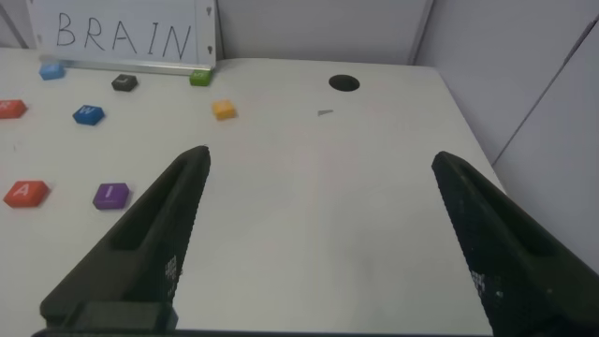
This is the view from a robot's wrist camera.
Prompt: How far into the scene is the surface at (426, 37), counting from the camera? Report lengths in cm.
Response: approximately 66.9 cm

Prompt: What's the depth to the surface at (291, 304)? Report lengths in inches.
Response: approximately 11.7 in

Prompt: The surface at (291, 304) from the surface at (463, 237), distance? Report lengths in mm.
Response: approximately 230 mm

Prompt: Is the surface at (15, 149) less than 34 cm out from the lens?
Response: no

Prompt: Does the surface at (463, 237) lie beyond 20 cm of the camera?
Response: no

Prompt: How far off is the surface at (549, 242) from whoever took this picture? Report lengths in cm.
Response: approximately 8.0 cm

